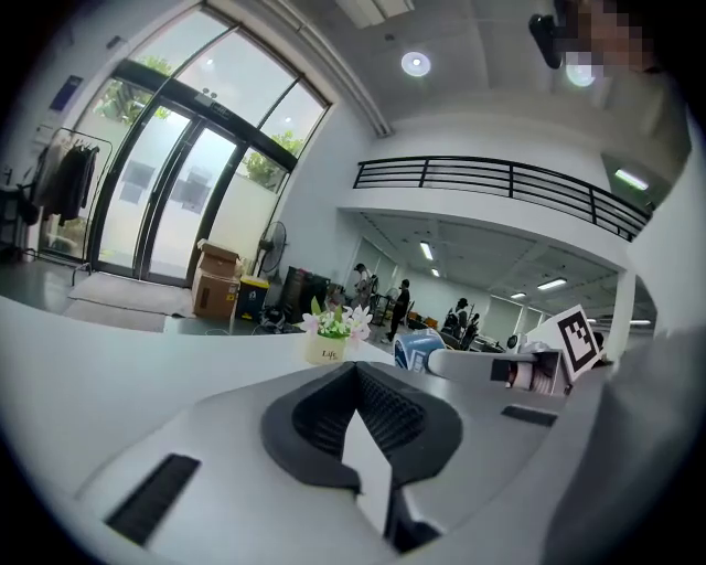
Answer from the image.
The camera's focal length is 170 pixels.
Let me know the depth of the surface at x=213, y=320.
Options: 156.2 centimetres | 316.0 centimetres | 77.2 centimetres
156.2 centimetres
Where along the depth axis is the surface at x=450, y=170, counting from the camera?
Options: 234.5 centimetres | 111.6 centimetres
234.5 centimetres
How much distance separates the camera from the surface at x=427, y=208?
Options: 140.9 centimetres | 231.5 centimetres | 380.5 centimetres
231.5 centimetres
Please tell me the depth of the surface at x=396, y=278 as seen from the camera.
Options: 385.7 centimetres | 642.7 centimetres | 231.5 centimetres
642.7 centimetres
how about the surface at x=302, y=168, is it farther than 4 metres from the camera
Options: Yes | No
No
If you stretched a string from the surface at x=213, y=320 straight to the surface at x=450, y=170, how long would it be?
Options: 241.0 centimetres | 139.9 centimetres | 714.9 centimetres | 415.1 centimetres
415.1 centimetres
